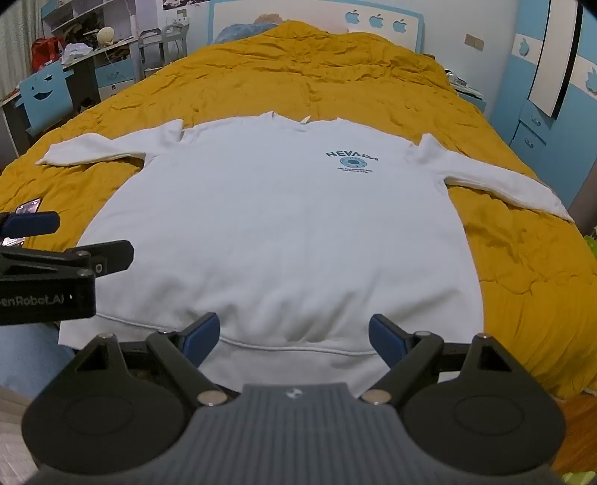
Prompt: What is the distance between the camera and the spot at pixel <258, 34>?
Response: It's 129.1 centimeters away.

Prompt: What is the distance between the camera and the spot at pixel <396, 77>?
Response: It's 117.6 centimeters away.

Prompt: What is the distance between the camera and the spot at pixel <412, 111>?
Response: It's 72.2 centimeters away.

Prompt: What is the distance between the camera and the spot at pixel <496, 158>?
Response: It's 56.6 centimeters away.

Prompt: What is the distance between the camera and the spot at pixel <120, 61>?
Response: It's 147.9 centimeters away.

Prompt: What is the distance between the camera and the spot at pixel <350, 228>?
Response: It's 33.0 centimeters away.

